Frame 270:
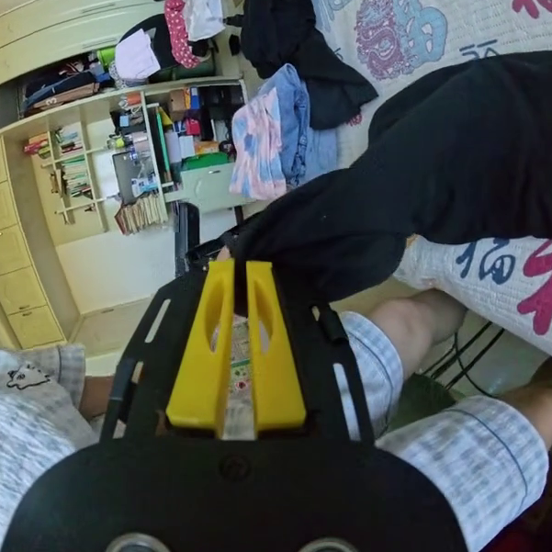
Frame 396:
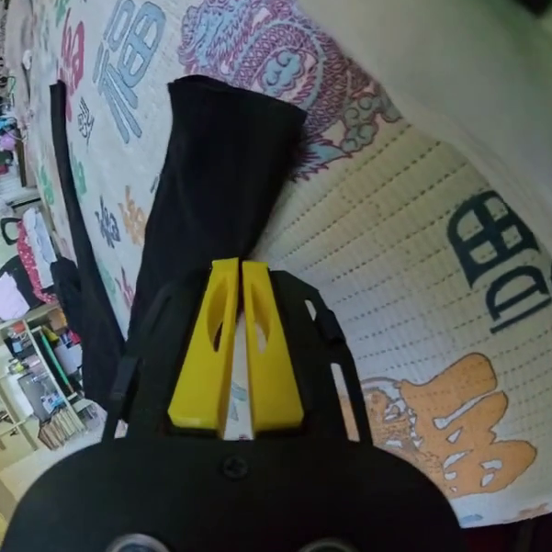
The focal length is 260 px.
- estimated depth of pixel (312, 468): 0.05 metres
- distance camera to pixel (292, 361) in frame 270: 0.08 metres
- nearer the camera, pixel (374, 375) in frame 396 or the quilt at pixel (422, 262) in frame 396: The quilt at pixel (422, 262) in frame 396
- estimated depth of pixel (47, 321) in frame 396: 1.73 metres
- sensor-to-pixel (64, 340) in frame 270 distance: 1.87 metres
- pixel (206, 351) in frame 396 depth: 0.07 metres
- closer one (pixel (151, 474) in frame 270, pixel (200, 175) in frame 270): Pixel (151, 474) in frame 270
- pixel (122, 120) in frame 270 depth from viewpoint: 1.67 metres
